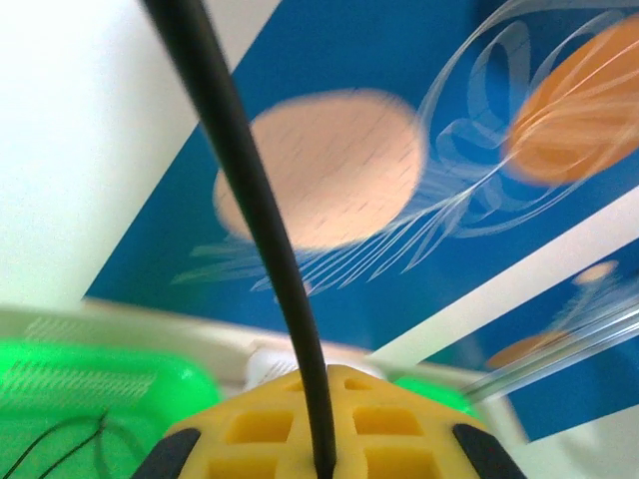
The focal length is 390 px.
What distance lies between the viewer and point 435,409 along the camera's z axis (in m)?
0.070

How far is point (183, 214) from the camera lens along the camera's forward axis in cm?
31.6

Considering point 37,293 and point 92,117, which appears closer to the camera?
point 92,117

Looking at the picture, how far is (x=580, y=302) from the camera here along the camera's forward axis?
638 millimetres

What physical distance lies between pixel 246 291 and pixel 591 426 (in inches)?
28.09

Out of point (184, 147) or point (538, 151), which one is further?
point (538, 151)

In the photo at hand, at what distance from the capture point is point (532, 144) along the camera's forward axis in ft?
1.112

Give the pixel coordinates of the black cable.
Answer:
(260, 200)

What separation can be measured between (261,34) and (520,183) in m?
0.280

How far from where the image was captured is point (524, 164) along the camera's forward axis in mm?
356

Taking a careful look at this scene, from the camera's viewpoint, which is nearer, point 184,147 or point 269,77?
point 269,77

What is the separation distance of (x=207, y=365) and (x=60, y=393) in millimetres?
178

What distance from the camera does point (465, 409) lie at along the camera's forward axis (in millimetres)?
766

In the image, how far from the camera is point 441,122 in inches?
11.80

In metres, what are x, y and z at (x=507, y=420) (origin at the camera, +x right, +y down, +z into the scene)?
(0.396, 0.383, 0.821)

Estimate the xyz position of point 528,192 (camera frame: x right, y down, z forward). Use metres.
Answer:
(0.208, -0.047, 0.389)

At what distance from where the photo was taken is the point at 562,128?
33.2cm

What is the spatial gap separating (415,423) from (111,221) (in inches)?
11.88
